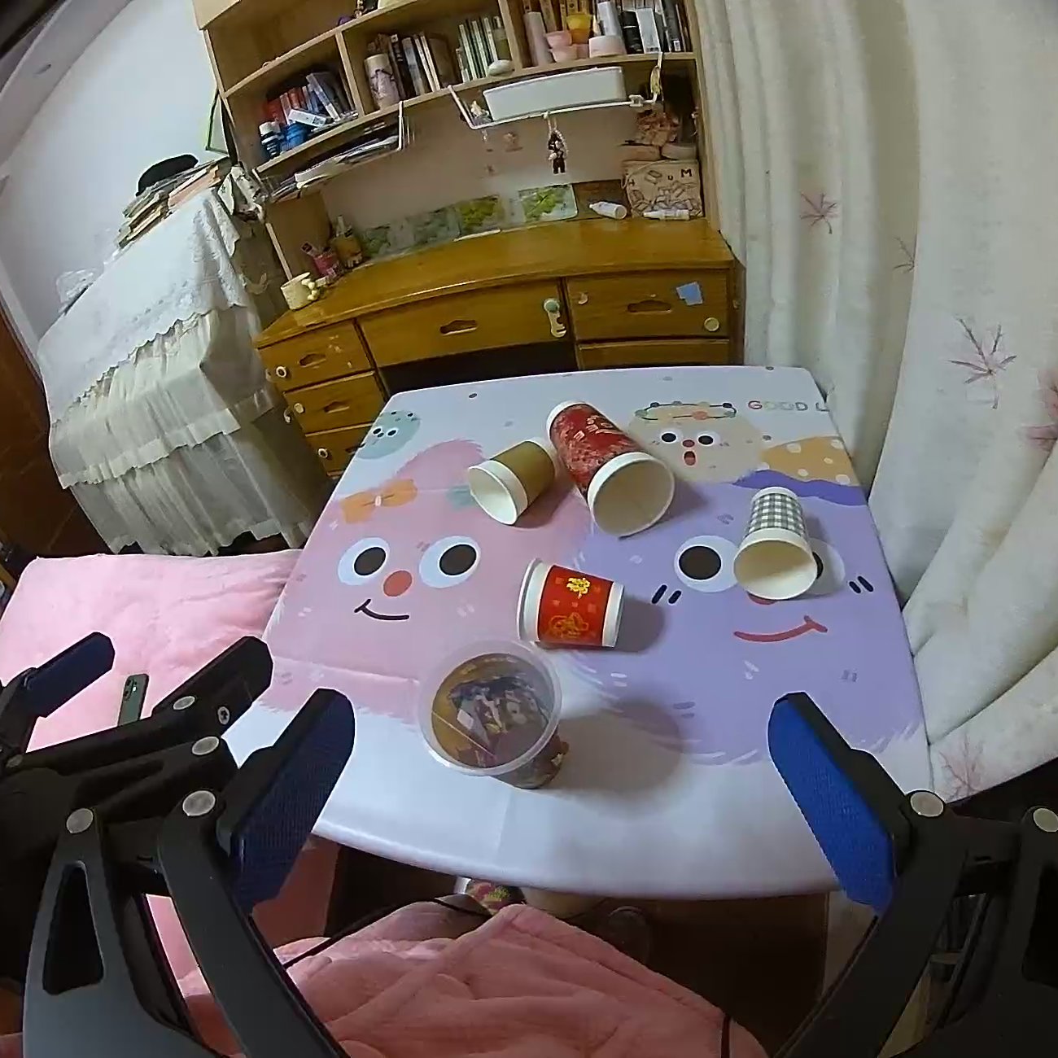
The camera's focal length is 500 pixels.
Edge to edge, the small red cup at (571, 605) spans 8 cm.
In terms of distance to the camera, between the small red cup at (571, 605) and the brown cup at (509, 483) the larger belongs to the brown cup.
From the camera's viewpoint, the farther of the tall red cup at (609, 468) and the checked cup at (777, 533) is the tall red cup.
